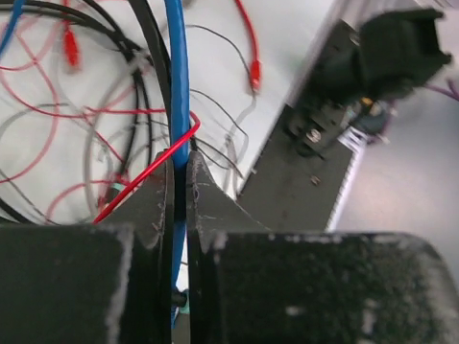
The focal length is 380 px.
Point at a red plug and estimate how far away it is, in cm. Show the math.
Position in the image: (70, 44)
Opposite edges: (66, 30), (76, 71)
Size in the image = √((76 - 66)² + (71 - 30)²) = 42 px
Real size ≈ 4.2 cm
Depth = focal length × real size / size in the image = 380 × 4.2 / 42 = 38.0 cm
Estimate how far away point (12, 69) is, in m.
0.353
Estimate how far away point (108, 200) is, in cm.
35.5
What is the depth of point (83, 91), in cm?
37.4
